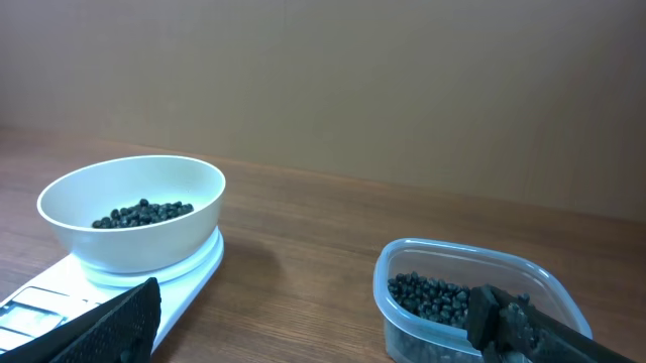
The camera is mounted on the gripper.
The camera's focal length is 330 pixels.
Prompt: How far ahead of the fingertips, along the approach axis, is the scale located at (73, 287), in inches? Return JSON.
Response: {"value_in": 6.4}

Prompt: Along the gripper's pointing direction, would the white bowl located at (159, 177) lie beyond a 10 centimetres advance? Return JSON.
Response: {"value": true}

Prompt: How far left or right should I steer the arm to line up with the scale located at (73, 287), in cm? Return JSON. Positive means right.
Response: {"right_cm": -23.3}

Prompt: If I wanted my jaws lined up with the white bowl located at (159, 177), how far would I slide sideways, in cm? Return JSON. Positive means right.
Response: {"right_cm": -20.0}

